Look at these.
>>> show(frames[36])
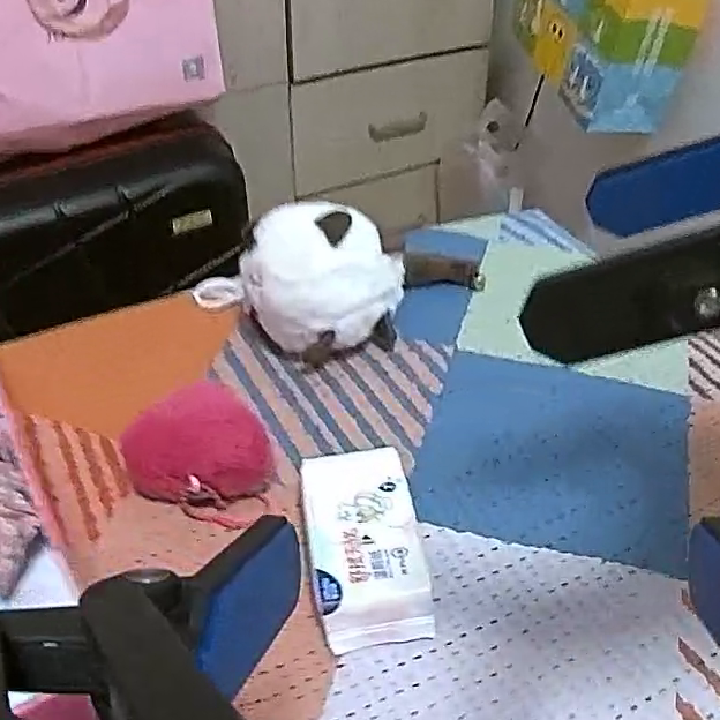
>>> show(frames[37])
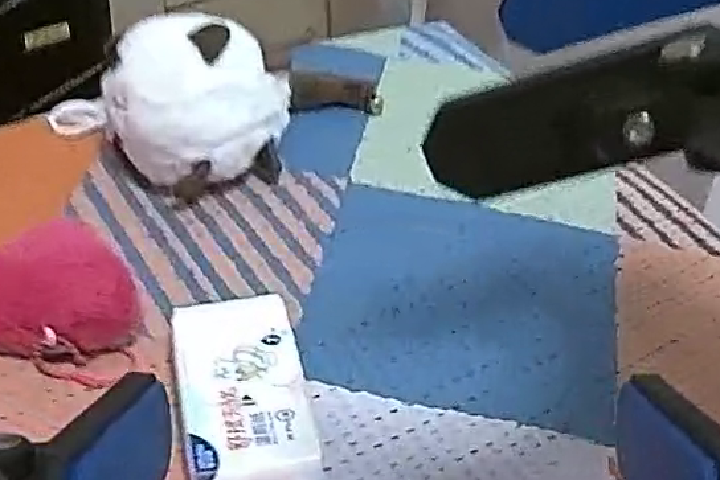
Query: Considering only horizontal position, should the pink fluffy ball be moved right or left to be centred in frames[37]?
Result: Right
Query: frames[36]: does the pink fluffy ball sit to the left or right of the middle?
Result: Left
